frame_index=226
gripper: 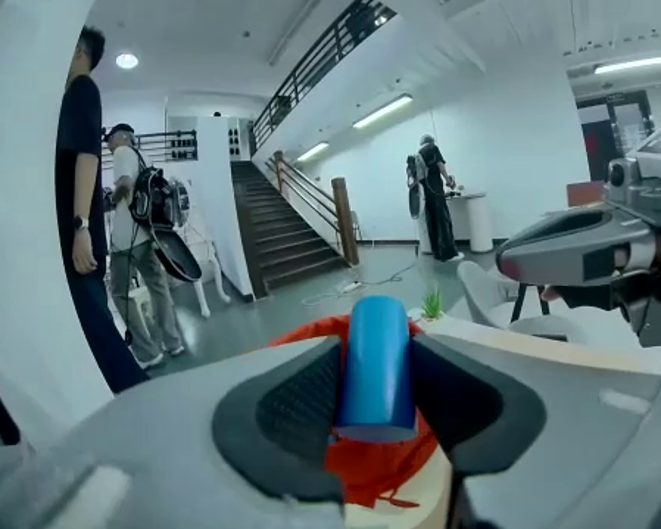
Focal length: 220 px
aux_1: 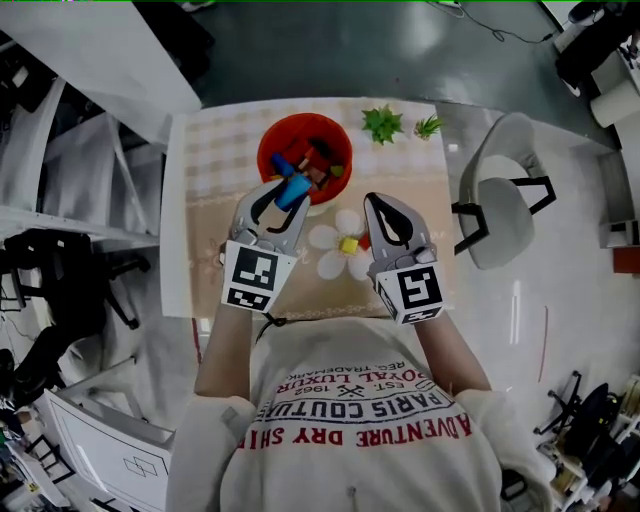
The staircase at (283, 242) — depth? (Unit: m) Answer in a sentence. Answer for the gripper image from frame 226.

The camera is separated from the staircase at (283, 242) by 3.36 m.

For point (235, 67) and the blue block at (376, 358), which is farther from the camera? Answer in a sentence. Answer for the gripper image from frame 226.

From the camera's viewpoint, the farther of point (235, 67) and the blue block at (376, 358) is point (235, 67).

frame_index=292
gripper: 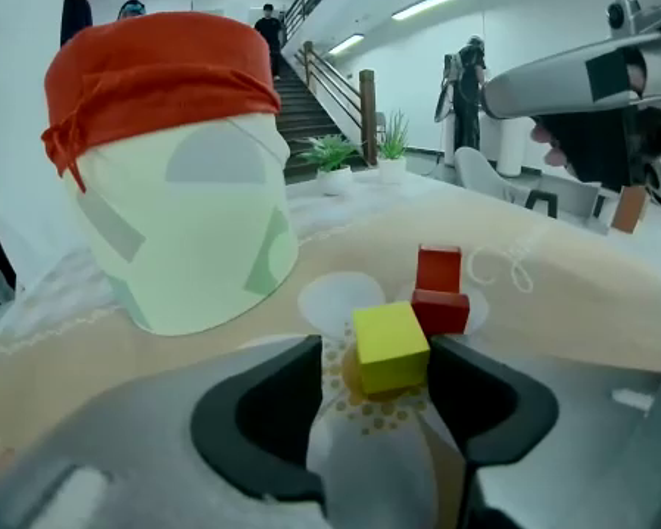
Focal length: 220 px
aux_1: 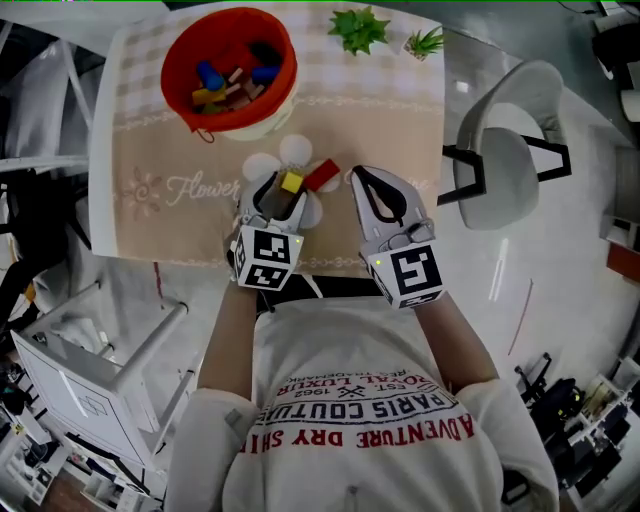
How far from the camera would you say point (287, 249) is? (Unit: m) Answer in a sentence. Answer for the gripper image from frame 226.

Point (287, 249) appears at a camera distance of 3.27 m.

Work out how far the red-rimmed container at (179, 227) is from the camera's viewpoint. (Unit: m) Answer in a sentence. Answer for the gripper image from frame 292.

The scene depth at the red-rimmed container at (179, 227) is 0.12 m.

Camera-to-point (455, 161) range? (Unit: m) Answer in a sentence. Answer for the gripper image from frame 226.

Point (455, 161) sits 2.59 m from the camera.

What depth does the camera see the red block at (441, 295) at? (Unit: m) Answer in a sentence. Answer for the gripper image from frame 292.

The red block at (441, 295) is at a depth of 0.11 m.

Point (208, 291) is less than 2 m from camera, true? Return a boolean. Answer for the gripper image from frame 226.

False

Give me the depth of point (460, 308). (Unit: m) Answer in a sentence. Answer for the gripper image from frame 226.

The range from the camera to point (460, 308) is 1.46 m.

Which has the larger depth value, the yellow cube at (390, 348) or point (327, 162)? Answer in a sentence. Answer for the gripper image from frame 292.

From the camera's viewpoint, the farther of the yellow cube at (390, 348) and point (327, 162) is point (327, 162).

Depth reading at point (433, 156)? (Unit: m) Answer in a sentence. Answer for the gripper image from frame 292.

From the lens, point (433, 156) is about 2.99 m away.

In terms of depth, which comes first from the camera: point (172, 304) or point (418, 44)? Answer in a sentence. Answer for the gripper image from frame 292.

Comparing how far point (172, 304) and point (418, 44) are from the camera, the nearer is point (172, 304).

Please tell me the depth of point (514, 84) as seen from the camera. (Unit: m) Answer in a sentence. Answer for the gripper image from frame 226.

The scene depth at point (514, 84) is 1.56 m.

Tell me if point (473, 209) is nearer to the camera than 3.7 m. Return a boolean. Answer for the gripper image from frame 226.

True

